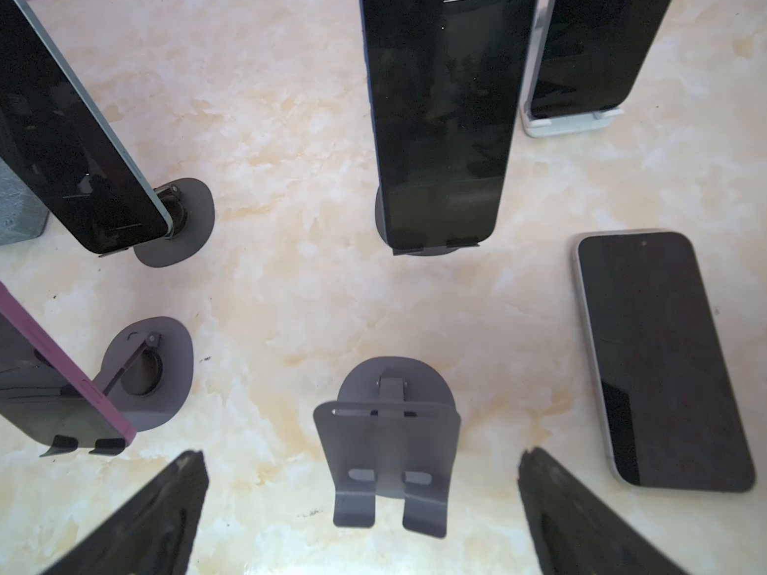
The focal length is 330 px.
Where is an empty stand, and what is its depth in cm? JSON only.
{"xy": [388, 445], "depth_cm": 14.6}
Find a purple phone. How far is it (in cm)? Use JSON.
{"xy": [0, 341], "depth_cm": 15.5}
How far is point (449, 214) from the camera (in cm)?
20.7
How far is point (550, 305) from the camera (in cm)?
23.3
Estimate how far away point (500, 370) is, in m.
0.225
